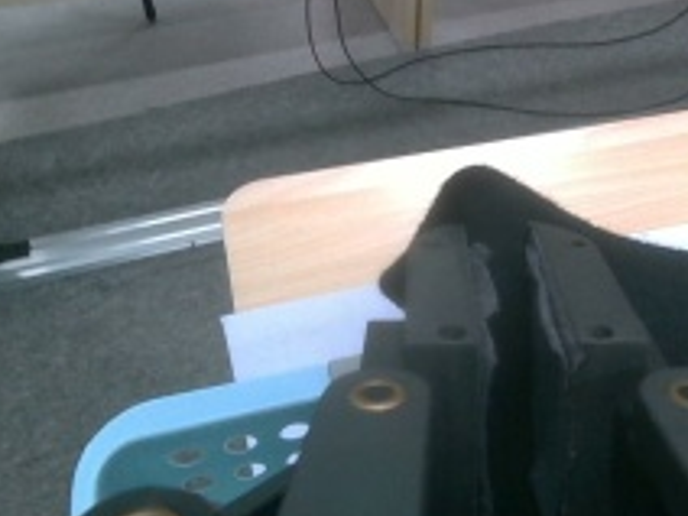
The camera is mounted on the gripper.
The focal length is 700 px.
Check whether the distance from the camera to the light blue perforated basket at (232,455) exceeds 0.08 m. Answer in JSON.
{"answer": true}

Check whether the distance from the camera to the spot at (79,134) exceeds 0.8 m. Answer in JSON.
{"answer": true}

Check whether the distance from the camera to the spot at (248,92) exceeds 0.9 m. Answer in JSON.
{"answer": true}

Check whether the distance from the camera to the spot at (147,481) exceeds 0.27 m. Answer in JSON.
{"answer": false}

